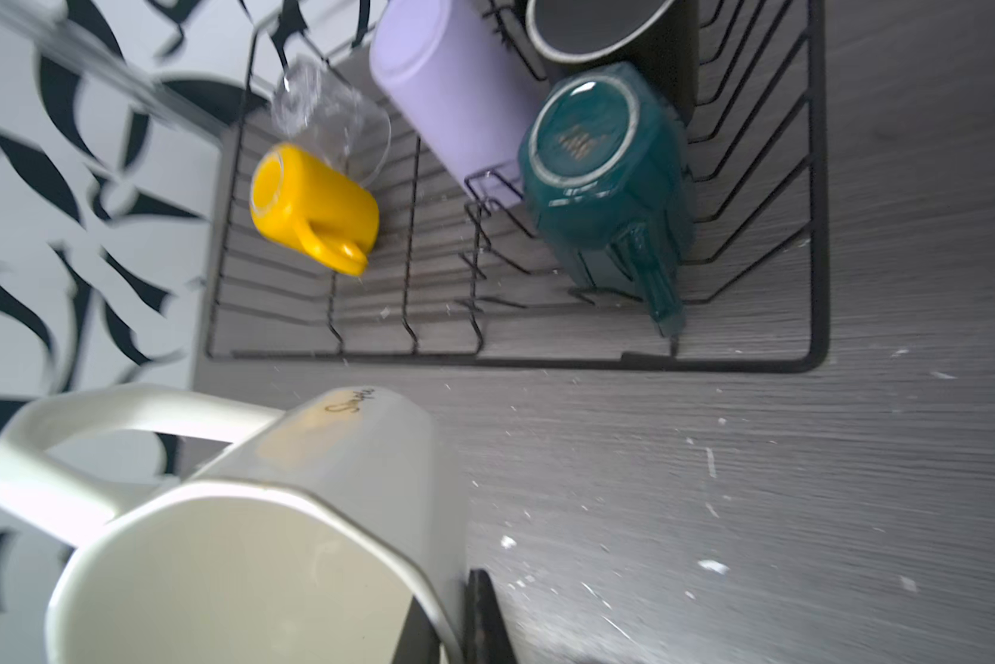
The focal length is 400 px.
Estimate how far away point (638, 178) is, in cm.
16.9
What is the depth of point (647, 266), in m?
0.19
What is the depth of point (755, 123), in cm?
25.9
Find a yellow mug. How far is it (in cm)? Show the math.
Location: (312, 209)
Edge pixels: (295, 249), (333, 168)
Span in pixels = √((333 - 295)² + (249 - 168)²) = 89 px
True span ≈ 7.8 cm
Depth = focal length × true span / span in pixels = 400 × 7.8 / 89 = 35.1 cm
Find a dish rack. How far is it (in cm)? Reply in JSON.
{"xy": [463, 294], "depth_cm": 36.7}
